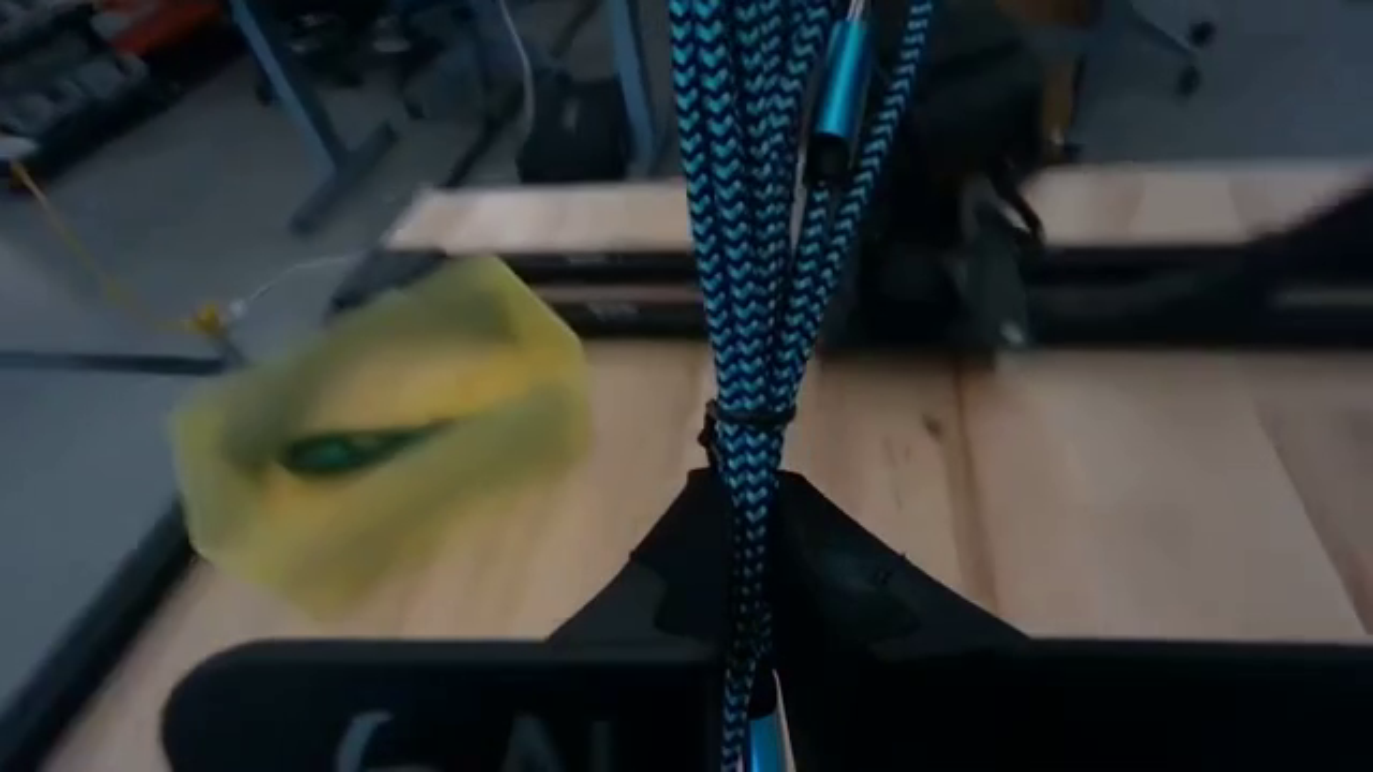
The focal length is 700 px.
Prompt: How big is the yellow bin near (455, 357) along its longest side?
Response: around 0.192 m

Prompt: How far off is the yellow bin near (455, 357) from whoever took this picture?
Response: around 0.436 m

